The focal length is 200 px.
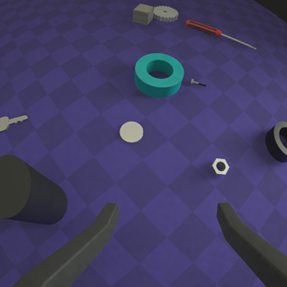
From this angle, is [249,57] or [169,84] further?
[249,57]

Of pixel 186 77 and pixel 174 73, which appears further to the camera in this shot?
pixel 186 77

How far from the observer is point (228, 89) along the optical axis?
0.241m

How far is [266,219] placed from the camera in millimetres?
174

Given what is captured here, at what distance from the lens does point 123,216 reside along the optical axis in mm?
172

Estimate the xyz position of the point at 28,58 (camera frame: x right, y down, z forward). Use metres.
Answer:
(-0.174, -0.123, 0.248)

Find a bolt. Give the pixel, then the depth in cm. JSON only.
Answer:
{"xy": [197, 83], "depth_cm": 23.5}

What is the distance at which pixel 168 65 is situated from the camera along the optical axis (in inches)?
9.04

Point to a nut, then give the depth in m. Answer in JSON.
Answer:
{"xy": [221, 164], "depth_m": 0.193}

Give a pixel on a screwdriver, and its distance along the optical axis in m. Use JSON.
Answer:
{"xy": [212, 31], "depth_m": 0.282}

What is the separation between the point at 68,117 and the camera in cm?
21.1

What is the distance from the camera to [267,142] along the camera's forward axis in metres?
0.207

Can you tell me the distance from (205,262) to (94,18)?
1.237 feet

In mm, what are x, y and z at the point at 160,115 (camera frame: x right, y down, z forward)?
(18, -30, 217)

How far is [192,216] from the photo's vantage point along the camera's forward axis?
175 millimetres

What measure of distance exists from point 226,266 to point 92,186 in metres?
0.149

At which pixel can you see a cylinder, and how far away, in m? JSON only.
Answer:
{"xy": [22, 192], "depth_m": 0.104}

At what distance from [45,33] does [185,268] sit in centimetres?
37.5

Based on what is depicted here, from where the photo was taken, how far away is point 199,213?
17.6 centimetres

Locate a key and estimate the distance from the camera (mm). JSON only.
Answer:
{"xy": [7, 123], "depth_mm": 201}

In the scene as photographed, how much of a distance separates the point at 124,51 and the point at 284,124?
0.758 ft

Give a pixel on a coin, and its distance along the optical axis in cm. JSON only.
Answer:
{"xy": [131, 132], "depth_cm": 20.5}
